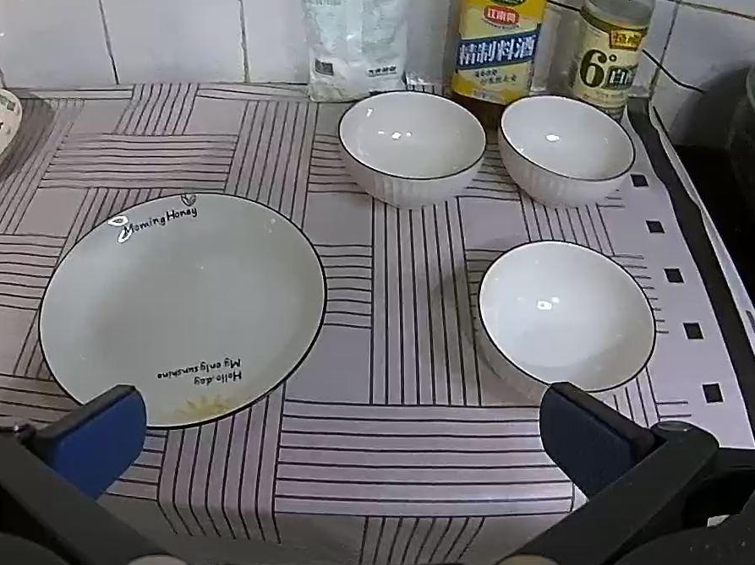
For the slowest grab of the white plate at (181, 305), should the gripper parked at the right or left edge of the picture be used?
A. right
B. left
A
Turned upside down by a half turn, would the image show the white plate at (181, 305) in its right half?
A. no
B. yes
B
